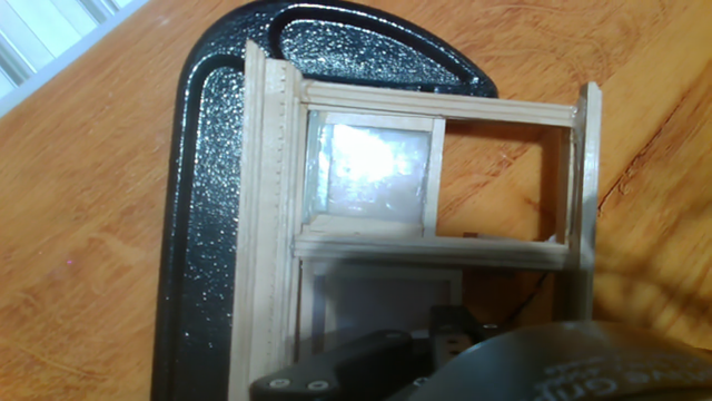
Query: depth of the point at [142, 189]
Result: 22.7cm
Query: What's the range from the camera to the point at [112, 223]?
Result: 22.5cm
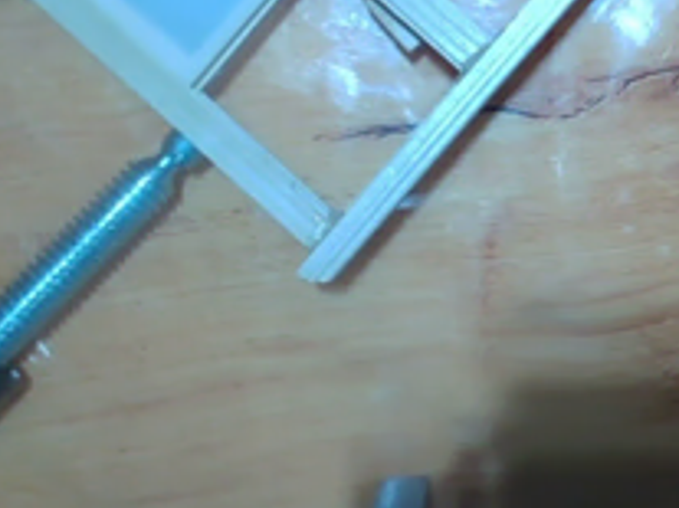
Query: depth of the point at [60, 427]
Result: 44.3cm
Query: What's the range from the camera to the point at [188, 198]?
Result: 43.2cm
